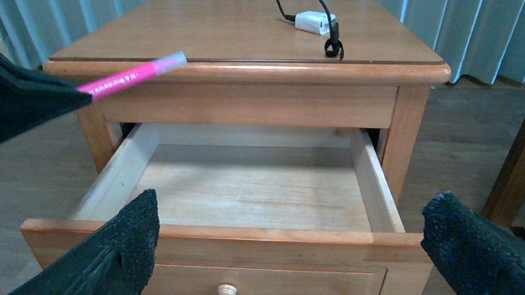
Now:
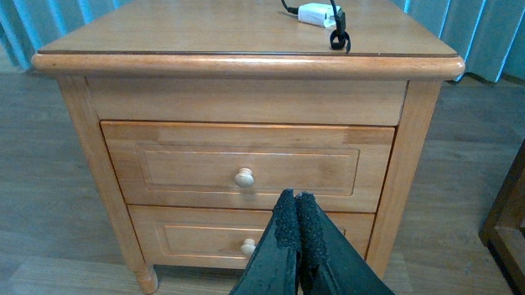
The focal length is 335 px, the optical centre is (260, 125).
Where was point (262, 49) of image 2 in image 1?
[260, 56]
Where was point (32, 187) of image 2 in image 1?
[37, 187]
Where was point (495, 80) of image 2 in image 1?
[491, 82]
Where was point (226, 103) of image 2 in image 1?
[226, 107]
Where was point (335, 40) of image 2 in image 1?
[329, 48]
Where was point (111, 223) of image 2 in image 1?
hidden
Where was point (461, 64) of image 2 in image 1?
[448, 71]
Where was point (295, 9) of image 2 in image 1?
[292, 17]
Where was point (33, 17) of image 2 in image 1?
[37, 19]
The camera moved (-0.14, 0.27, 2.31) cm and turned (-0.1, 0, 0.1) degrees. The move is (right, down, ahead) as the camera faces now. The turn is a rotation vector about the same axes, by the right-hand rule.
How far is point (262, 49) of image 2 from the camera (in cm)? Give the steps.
In image 1: (260, 56)
Lens distortion: small
Corrected for the turn = (260, 56) rotated by (0.1, 0, -0.1) degrees = (260, 55)
Parallax in y = 55 - 49 = 6 px, too small to triangulate
Depth ≈ 37.0 cm
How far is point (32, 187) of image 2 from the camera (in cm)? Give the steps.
In image 1: (37, 187)
Lens distortion: small
Corrected for the turn = (37, 187) rotated by (0.1, 0, -0.1) degrees = (37, 187)
Parallax in x = 37 - 32 = 5 px, too small to triangulate
Depth ≈ 92.2 cm
